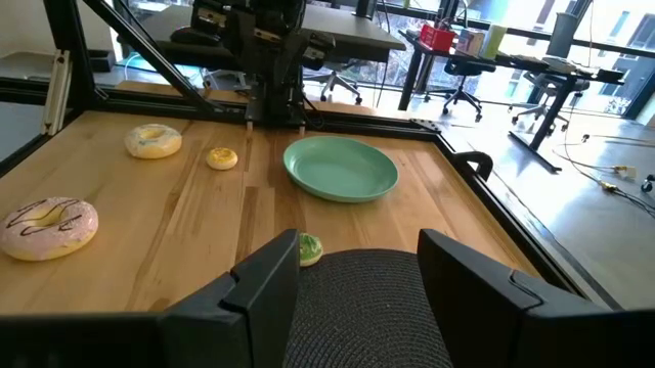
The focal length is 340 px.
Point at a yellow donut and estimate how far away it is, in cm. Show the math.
Pixel: (221, 156)
Endpoints: (207, 158), (236, 158)
Size in pixels = 236 - 207 = 29 px
Physical size ~ 4.7 cm
Distance from the camera = focal length * physical size / size in pixels = 340 * 4.7 / 29 = 55.1 cm
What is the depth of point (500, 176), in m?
2.618
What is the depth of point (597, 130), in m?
3.959
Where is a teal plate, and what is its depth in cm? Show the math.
Pixel: (338, 168)
Endpoints: (283, 161), (397, 177)
Size in pixels = sqrt((397 - 283)**2 + (177 - 161)**2) = 115 px
Physical size ~ 19.3 cm
Distance from the camera = focal length * physical size / size in pixels = 340 * 19.3 / 115 = 57.1 cm
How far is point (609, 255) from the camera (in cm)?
198.1
